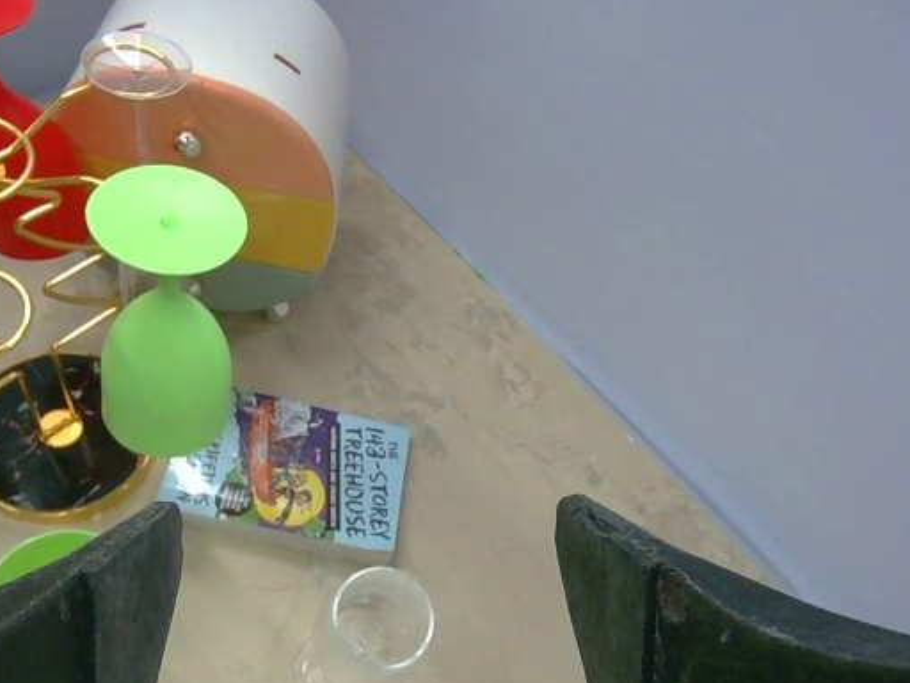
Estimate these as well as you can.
### Taking the book as the fixed target, in which direction, right or left, must the disc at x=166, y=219 travel within the frame?
right

### To drag the book across to the disc, does it go up or down in the image?
up

### Hey, quick question: would the disc be narrow enough for the gripper if the fingers open to 0.11 metres?
yes

### i need to know: does the book go farther from the camera or closer to the camera when it's moved to the disc?
closer

